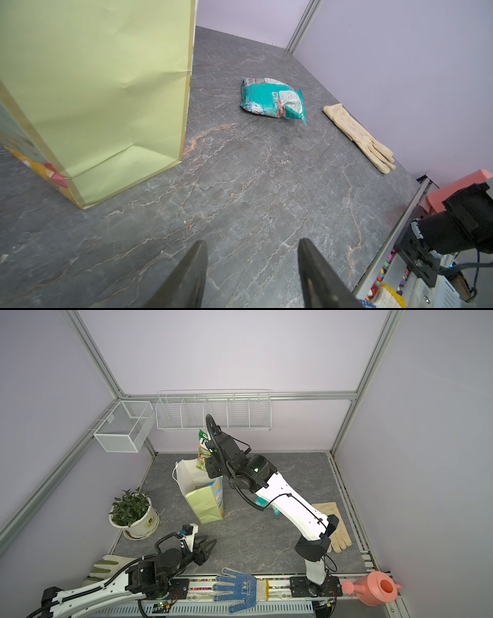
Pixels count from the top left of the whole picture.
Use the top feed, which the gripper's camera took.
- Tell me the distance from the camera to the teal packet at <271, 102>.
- 377 mm.
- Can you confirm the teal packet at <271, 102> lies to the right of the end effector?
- yep
